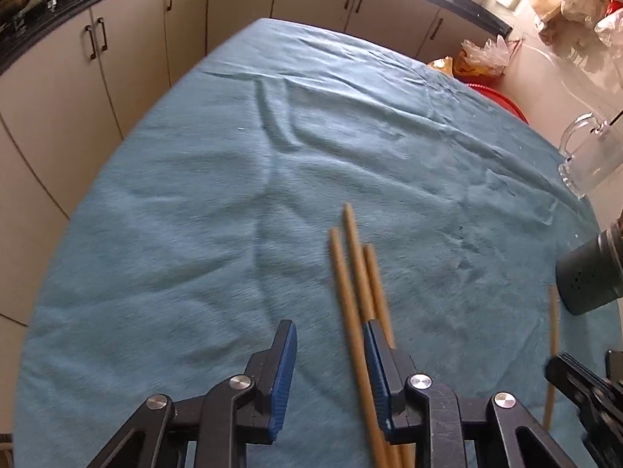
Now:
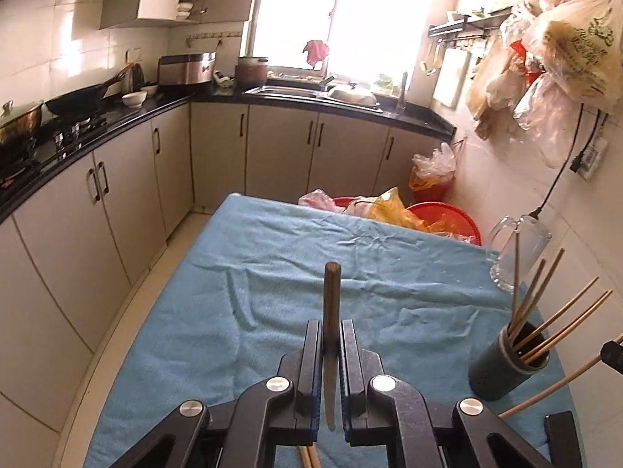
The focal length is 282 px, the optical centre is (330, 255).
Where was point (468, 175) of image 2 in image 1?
[520, 75]
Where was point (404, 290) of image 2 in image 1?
[487, 148]
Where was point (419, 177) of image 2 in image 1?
[467, 62]
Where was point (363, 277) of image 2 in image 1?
[440, 120]
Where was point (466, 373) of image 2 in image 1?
[554, 271]
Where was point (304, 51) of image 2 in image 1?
out of view
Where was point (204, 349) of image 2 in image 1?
[209, 176]
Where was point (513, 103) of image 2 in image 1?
[591, 20]
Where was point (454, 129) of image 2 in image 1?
[510, 29]
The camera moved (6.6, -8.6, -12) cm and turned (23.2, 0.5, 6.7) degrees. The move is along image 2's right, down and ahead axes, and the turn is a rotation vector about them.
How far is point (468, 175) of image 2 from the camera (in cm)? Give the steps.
In image 1: (520, 75)
Lens distortion: too large to triangulate
Depth ≈ 111.8 cm
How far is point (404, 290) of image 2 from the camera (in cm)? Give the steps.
In image 1: (487, 148)
Lens distortion: too large to triangulate
Depth ≈ 46.0 cm
